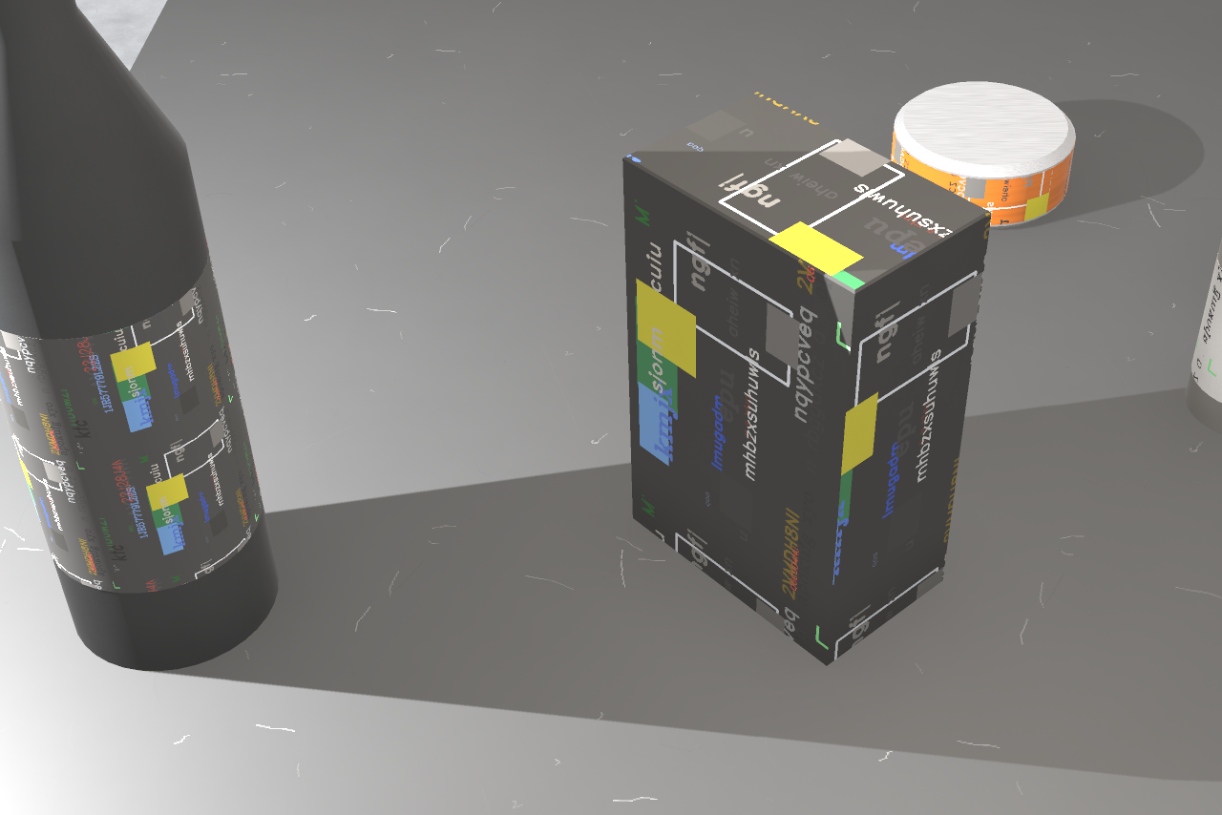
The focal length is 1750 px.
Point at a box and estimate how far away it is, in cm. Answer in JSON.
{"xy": [798, 365], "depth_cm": 54.9}
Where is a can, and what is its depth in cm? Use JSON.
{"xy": [989, 147], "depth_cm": 81.1}
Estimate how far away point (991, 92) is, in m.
0.85
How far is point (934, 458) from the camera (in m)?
0.59
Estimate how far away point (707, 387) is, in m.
0.59
